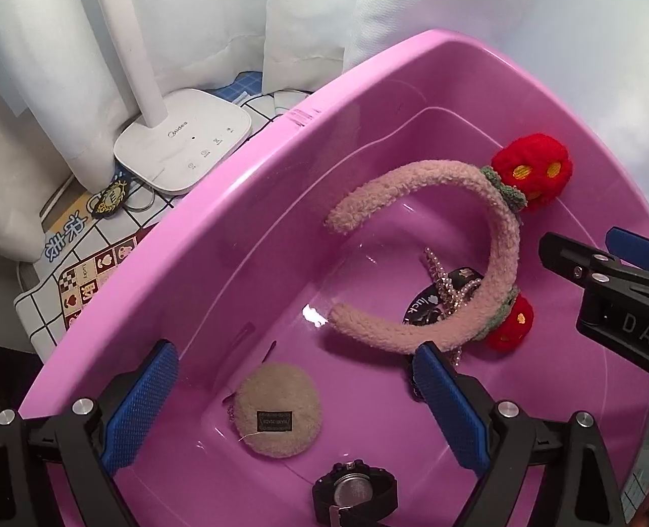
| measured distance the glossy pink plastic tub at (216,203) to the checked cloth at (95,269) | 250 mm. |
| measured distance the small dark label at (274,422) to the point at (454,231) | 250 mm. |
| measured distance the point at (189,273) to the point at (440,90) | 208 mm. |
| measured distance the point at (540,312) to the point at (337,495) | 251 mm. |
| measured distance the point at (425,56) to the point at (375,103) | 53 mm. |
| the point at (337,495) camera distance | 197 mm. |
| front-most of the glossy pink plastic tub at (216,203), the checked cloth at (95,269) | The glossy pink plastic tub. |
